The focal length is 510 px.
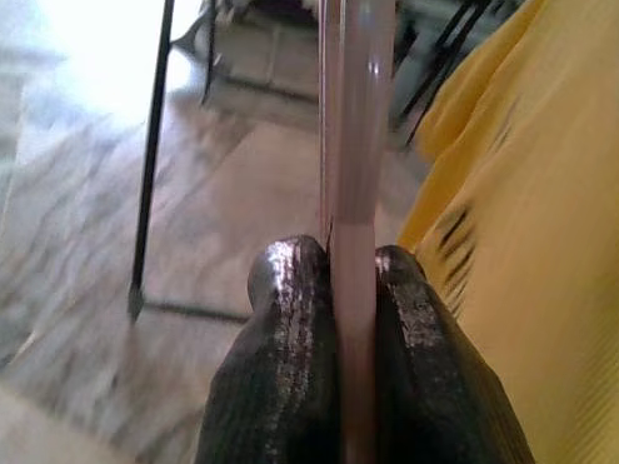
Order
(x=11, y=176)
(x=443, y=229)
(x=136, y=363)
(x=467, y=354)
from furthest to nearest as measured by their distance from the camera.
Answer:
1. (x=11, y=176)
2. (x=136, y=363)
3. (x=443, y=229)
4. (x=467, y=354)

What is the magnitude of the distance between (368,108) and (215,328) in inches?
34.19

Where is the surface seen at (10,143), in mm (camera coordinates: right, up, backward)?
(-645, 192, -1084)

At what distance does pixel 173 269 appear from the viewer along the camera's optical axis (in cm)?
96.3

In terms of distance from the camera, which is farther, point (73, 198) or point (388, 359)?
point (73, 198)

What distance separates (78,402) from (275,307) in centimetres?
81.0

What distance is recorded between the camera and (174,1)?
677 mm

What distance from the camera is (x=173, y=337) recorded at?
2.843 ft

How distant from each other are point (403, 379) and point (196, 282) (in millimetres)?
925

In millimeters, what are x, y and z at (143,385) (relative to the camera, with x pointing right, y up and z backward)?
(-266, -246, -798)

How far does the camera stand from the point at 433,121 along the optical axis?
409 millimetres

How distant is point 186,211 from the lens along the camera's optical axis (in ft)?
3.53

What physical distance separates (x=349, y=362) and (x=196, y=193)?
1089 millimetres

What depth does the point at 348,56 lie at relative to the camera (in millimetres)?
68

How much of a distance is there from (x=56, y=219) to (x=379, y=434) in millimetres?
1040

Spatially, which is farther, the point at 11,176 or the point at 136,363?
the point at 11,176

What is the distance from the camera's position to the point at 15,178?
3.348 feet

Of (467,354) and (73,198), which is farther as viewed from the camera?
(73,198)

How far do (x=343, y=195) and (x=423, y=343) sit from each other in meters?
0.02

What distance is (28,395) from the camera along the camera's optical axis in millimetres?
745

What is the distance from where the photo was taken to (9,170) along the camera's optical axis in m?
1.03

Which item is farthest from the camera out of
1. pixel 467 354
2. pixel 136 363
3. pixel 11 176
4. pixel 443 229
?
pixel 11 176

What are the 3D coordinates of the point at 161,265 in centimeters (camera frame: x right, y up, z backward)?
(-28.2, -6.5, -96.3)
